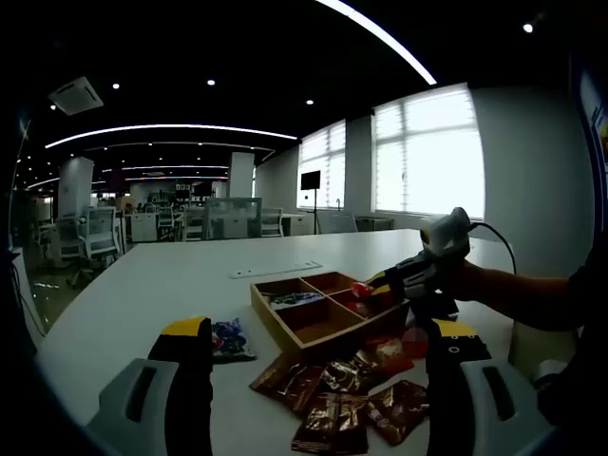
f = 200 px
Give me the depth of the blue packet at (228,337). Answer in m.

0.224 metres.

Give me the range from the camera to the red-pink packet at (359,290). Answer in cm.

29.6 centimetres.

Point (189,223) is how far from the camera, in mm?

3002 millimetres.

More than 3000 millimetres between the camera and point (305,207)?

Yes.

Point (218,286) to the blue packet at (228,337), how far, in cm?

23.1 centimetres.

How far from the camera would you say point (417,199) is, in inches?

95.6 inches.

